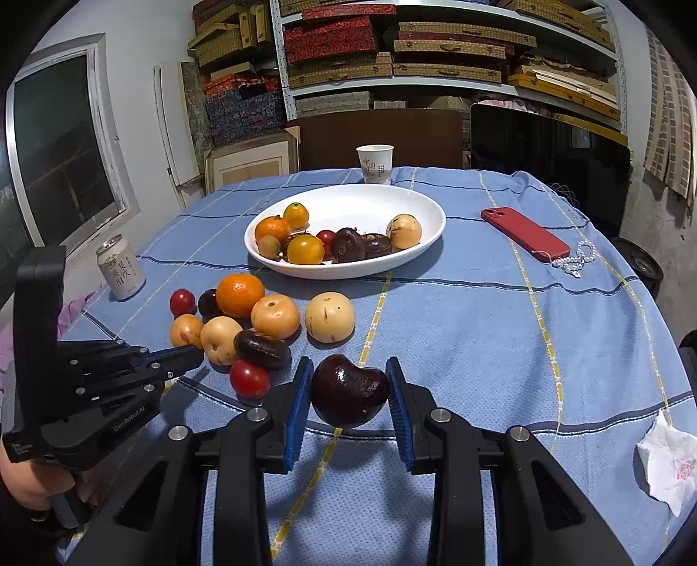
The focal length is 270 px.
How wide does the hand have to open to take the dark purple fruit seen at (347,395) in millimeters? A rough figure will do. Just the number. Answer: 30
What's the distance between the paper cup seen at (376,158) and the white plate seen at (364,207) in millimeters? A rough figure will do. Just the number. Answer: 135
